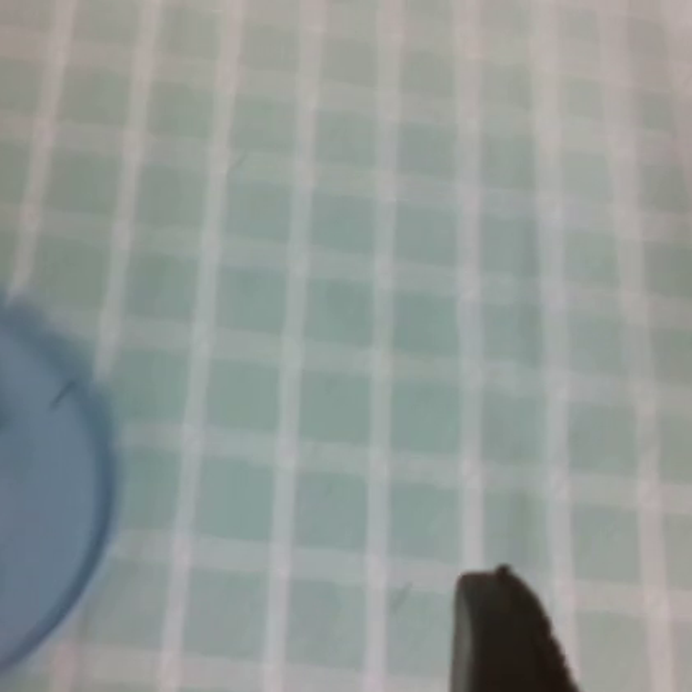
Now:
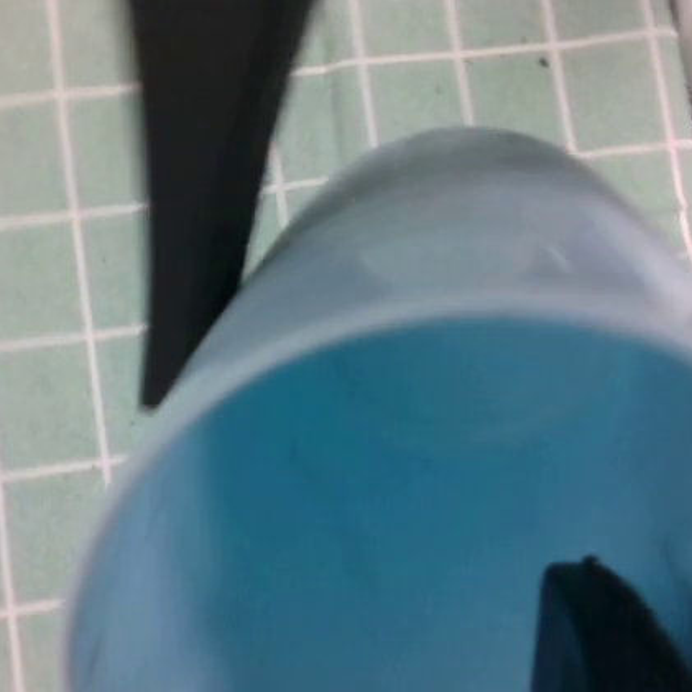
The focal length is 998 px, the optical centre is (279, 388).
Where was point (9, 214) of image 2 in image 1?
[234, 337]
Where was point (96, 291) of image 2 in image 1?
[294, 419]
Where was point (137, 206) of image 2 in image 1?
[343, 356]
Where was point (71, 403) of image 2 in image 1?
[253, 510]
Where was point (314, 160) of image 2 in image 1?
[500, 356]
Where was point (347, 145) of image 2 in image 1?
[530, 351]
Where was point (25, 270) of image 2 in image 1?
[238, 386]
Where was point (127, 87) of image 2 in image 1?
[354, 260]
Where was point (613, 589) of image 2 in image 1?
on the gripper
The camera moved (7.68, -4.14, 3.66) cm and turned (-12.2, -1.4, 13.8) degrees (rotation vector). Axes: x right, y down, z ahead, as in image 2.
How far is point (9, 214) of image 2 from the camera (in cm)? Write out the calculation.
In image 1: (234, 337)
Lens distortion: small
With the camera's turn undone = (234, 337) rotated by (12.2, 1.4, -13.8) degrees = (220, 130)
Parallax in x = 220 - 9 = 211 px
Pixels from centre = 220 - 279 = -59 px
Depth = (focal length * move right - pixels from centre * move ahead) / parallax = (998 * 7.68 - (-59) * 3.66) / 211 = (7664.64 - (-215.94)) / 211 = 7880.58 / 211 = 37.3 cm
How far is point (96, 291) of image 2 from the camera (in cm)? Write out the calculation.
In image 1: (294, 419)
Lens distortion: small
With the camera's turn undone = (294, 419) rotated by (12.2, 1.4, -13.8) degrees = (300, 199)
Parallax in x = 300 - 96 = 204 px
Pixels from centre = 300 - 279 = 21 px
Depth = (focal length * move right - pixels from centre * move ahead) / parallax = (998 * 7.68 - 21 * 3.66) / 204 = (7664.64 - 76.86) / 204 = 7587.78 / 204 = 37.2 cm
